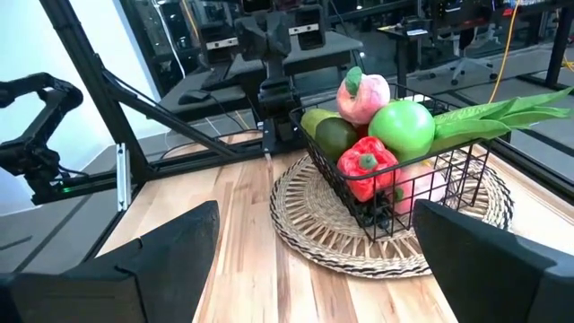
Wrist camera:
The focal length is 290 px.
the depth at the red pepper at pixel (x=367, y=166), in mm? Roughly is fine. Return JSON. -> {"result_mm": 336}
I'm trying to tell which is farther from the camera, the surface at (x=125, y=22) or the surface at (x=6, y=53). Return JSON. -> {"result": "surface at (x=125, y=22)"}
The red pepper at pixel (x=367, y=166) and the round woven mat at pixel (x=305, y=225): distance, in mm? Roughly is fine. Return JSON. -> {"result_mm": 160}
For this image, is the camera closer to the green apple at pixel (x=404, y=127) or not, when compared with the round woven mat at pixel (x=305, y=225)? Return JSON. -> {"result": true}
